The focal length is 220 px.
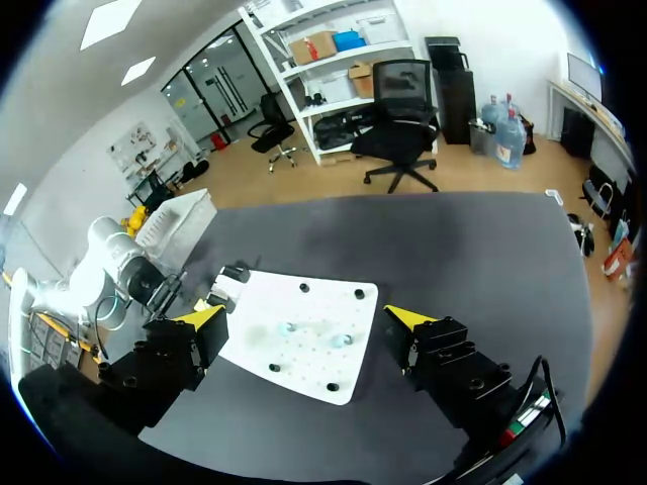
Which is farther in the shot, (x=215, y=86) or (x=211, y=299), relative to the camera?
(x=215, y=86)

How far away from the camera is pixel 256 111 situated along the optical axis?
3595 millimetres

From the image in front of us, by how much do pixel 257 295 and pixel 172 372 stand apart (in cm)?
28.6

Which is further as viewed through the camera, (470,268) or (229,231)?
(229,231)

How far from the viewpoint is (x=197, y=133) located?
4.160 m

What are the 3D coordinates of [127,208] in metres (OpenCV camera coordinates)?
(-3.379, -0.493, 2.845)

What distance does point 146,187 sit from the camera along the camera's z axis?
2.942 metres

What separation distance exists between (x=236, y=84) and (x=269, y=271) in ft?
14.008

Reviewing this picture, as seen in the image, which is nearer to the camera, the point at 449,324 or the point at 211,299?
the point at 449,324

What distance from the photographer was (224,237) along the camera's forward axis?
0.492 m

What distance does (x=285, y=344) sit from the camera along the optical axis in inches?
10.08

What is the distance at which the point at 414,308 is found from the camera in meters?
0.227

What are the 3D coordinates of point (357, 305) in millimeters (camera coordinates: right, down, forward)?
(58, 89, 256)

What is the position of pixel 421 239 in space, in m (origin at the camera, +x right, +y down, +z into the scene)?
(0.160, 0.007, 0.285)

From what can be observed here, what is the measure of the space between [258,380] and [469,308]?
0.286 metres

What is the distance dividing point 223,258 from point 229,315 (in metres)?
0.158

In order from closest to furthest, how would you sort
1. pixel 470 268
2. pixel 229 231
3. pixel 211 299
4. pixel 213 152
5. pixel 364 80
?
pixel 470 268 → pixel 211 299 → pixel 229 231 → pixel 364 80 → pixel 213 152

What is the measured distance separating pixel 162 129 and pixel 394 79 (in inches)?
188.48

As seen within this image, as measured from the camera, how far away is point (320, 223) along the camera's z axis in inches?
15.38

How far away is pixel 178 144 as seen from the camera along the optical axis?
12.980 ft

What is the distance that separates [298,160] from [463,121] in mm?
1795

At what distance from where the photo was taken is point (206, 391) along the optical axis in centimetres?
24.1

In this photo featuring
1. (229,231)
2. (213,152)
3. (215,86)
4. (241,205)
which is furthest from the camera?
(213,152)
